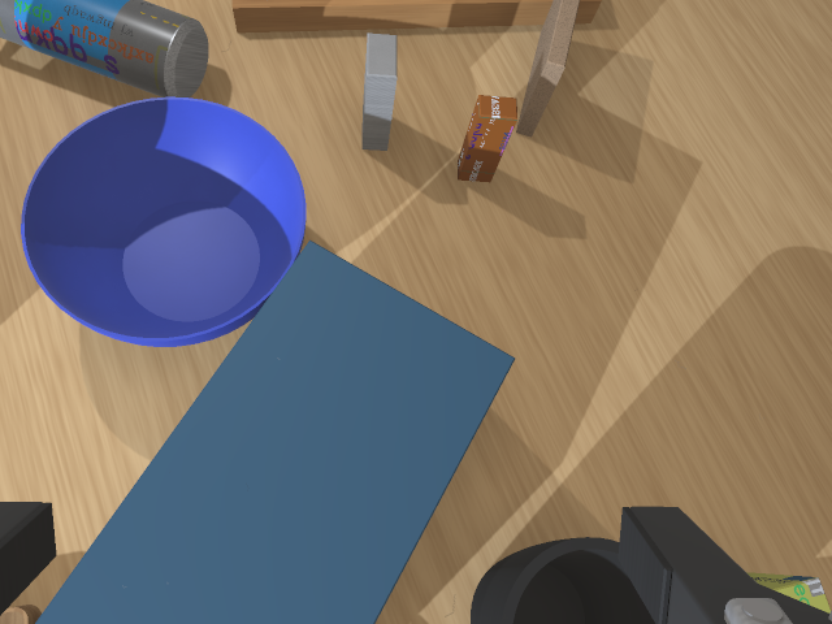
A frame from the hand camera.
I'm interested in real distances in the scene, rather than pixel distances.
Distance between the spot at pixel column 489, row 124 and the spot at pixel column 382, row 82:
67 millimetres
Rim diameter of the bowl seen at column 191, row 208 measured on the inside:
141 millimetres
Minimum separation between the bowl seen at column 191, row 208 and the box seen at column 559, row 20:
166 millimetres
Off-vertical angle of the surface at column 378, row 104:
0°
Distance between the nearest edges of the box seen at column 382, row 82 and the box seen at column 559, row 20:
91 millimetres
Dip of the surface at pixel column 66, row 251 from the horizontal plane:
64°
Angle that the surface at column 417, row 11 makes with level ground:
89°
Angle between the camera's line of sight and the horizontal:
69°
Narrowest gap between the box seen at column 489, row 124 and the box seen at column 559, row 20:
33 millimetres
